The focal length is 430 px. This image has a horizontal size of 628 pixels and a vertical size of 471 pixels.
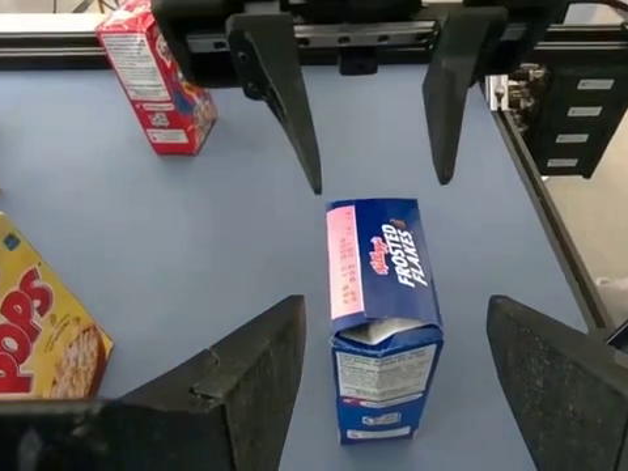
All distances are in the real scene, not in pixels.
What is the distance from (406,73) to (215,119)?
23.5 cm

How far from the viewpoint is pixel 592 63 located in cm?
50.9

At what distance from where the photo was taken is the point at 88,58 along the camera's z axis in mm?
552

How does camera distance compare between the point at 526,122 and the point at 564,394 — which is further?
the point at 526,122

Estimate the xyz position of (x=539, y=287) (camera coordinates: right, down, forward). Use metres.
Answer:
(0.165, 0.038, 0.292)

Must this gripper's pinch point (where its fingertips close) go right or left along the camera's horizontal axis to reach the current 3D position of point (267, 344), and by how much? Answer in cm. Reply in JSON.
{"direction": "left", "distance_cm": 3.0}

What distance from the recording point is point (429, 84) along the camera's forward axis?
198mm

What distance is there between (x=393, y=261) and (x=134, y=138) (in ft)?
1.236

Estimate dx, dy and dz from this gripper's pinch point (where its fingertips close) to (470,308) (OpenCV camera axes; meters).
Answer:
(0.088, 0.031, 0.180)

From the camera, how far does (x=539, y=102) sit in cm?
55.4

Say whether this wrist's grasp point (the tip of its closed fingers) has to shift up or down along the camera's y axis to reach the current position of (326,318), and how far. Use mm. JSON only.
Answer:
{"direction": "down", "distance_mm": 37}

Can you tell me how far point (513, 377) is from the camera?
87 mm

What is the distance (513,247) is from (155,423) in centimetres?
32.5

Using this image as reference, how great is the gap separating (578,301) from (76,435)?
0.324 m

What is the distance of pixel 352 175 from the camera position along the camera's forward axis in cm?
39.0

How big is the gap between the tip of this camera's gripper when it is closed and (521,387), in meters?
0.034

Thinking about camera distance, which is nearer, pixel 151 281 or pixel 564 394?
pixel 564 394

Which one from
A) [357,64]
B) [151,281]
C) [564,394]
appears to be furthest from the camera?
[151,281]

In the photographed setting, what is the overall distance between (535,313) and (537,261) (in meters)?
0.252

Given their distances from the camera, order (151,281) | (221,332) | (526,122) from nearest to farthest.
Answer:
1. (221,332)
2. (151,281)
3. (526,122)

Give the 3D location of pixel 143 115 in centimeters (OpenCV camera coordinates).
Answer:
(-15.1, -10.7, 39.5)

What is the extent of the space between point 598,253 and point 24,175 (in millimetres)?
1518

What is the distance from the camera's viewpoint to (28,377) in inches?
8.42

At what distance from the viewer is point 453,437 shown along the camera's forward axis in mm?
232

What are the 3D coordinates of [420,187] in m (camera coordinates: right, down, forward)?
(0.096, -0.043, 0.375)

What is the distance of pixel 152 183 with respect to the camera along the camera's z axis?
400mm
